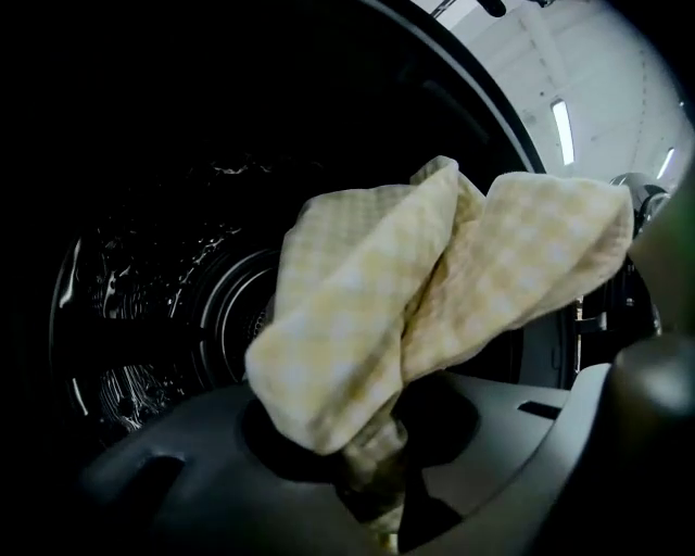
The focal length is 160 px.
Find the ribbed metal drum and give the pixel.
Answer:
[151, 316]

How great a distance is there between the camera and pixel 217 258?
305 mm

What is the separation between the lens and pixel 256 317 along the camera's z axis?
0.37 metres
